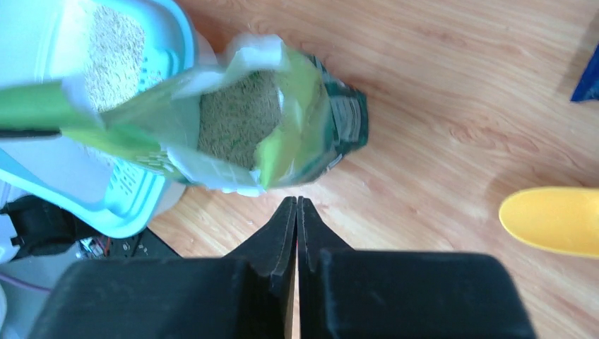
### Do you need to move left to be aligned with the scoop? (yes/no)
no

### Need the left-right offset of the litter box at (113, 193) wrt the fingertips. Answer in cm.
left by 23.4 centimeters

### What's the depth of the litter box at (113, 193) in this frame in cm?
39.3 centimeters

